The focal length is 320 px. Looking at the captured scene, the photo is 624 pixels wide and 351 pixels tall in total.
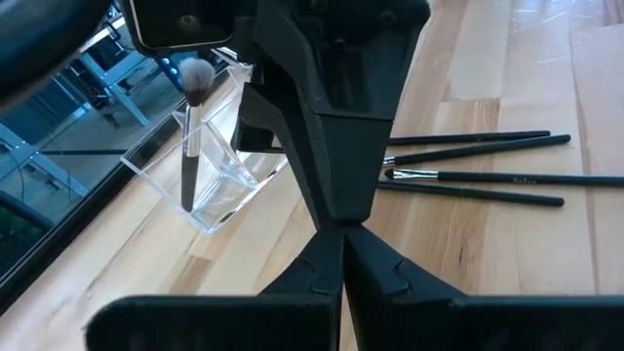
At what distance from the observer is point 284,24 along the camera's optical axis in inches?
4.34

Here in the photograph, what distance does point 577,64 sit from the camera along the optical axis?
22.8 cm

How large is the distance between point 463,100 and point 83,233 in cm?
41.5

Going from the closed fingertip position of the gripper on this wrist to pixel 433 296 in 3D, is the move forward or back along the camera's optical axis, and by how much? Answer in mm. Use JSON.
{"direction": "back", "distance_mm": 52}

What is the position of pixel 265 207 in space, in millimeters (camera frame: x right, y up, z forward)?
(-39, -23, 258)

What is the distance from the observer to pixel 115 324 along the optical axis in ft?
0.118

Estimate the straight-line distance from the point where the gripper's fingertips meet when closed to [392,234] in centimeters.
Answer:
9.2

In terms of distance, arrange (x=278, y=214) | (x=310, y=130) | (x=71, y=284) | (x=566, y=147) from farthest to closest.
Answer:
1. (x=71, y=284)
2. (x=278, y=214)
3. (x=566, y=147)
4. (x=310, y=130)

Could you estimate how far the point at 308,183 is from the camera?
0.112 metres

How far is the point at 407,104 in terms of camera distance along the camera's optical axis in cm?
27.7

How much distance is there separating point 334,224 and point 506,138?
0.165 m

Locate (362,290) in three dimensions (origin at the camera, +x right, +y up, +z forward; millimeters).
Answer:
(12, -27, 78)

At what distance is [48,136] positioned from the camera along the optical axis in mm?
3647

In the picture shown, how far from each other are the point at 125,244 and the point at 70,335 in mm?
84

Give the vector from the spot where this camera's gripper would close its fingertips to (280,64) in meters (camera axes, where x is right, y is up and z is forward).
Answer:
(-0.023, 0.062, 0.009)

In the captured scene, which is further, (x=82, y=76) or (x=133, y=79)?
(x=133, y=79)

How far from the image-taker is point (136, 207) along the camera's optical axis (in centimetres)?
34.7

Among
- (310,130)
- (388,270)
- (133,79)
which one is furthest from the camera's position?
(133,79)

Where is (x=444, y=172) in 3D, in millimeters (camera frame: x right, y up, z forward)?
(84, 4, 204)

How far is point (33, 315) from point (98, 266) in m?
0.067

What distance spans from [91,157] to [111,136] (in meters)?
0.333

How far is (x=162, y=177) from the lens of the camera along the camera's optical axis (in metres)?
0.370

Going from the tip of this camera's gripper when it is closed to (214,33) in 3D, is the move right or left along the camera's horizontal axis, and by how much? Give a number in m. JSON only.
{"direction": "left", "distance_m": 0.059}

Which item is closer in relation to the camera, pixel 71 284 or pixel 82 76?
pixel 71 284

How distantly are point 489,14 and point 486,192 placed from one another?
0.247 metres

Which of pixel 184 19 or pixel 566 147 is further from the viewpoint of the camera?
pixel 566 147

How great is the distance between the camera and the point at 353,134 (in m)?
0.108
